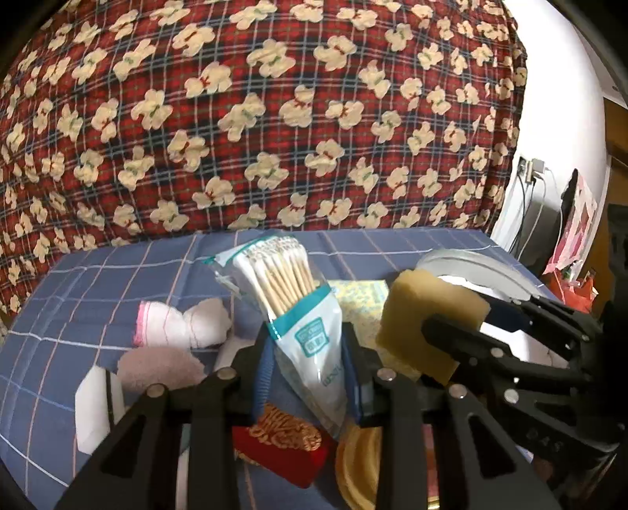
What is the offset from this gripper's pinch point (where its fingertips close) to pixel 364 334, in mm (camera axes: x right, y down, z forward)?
(49, 21, 65)

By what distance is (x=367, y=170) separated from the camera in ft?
1.494

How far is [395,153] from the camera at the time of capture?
1.463 ft

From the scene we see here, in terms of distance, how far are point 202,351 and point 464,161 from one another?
0.684m

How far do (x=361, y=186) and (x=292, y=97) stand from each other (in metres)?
0.233

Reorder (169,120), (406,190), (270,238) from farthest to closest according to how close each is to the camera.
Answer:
(406,190), (169,120), (270,238)

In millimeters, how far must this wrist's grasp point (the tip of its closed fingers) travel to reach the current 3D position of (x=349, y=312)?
97

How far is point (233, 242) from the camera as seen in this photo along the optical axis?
0.418m

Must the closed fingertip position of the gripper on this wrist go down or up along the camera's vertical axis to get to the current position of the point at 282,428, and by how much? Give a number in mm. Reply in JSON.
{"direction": "down", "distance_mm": 67}

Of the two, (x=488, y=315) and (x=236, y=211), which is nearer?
(x=488, y=315)

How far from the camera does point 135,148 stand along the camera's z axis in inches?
11.32

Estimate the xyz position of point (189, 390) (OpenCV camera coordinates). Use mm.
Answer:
(-43, 44, 72)

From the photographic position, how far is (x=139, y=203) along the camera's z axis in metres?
0.351

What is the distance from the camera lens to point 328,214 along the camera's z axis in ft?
1.626

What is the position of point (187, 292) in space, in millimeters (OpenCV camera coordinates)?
(-166, 34, 301)

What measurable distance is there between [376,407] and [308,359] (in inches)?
1.60

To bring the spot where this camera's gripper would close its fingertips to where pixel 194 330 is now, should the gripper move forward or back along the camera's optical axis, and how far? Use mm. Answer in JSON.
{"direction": "forward", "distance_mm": 72}

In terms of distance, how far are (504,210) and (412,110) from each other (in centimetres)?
55.9

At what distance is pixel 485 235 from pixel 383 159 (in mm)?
434

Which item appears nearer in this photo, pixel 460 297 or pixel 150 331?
pixel 460 297

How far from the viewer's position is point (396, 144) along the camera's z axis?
43.3 centimetres

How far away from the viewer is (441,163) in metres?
0.475

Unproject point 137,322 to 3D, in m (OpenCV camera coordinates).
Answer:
(-0.159, 0.051, 0.180)

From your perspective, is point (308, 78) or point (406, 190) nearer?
point (308, 78)

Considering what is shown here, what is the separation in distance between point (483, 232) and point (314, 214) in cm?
55.8

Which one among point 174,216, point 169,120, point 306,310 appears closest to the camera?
point 306,310

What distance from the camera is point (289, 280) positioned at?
4.81 inches
